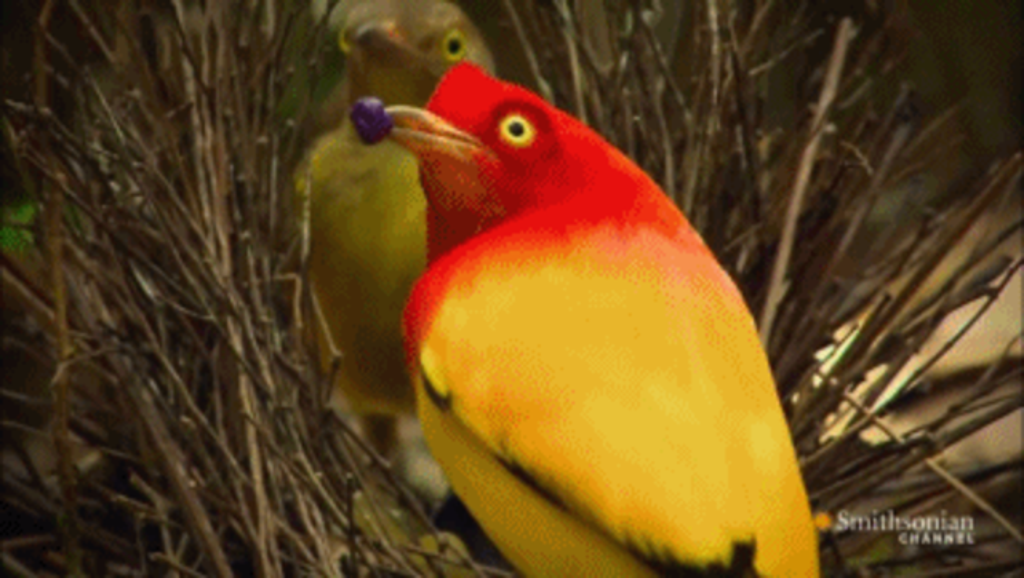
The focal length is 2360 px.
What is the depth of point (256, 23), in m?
0.774
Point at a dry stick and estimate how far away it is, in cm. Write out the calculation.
Pixel: (805, 181)
Opposite edges: (764, 345), (847, 18)
Apparent size = sqrt((847 - 764)**2 + (345 - 18)**2) = 337 px
True size ~ 11.0 cm
Depth = focal length * true size / apparent size = 2360 * 11.0 / 337 = 77.0 cm
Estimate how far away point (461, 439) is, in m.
0.648
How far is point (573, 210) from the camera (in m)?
0.669
